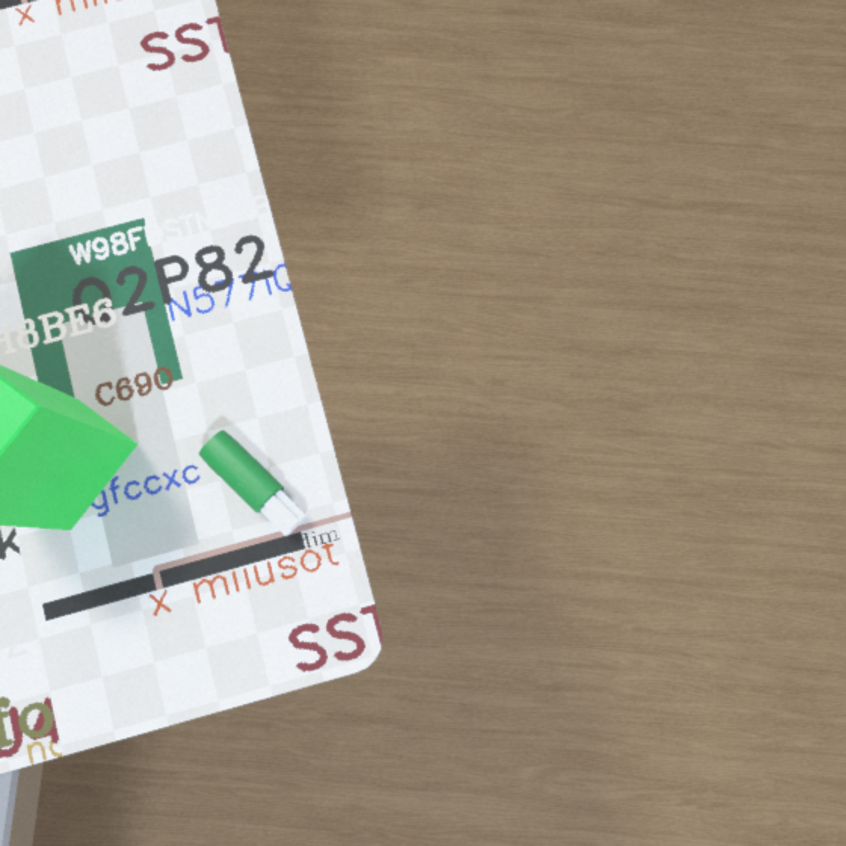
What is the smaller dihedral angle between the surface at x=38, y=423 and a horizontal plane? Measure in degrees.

90

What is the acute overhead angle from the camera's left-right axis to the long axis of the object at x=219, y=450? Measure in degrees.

44

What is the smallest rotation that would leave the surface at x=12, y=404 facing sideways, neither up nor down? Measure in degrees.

90

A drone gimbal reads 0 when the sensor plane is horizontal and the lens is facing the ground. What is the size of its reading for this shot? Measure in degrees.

8

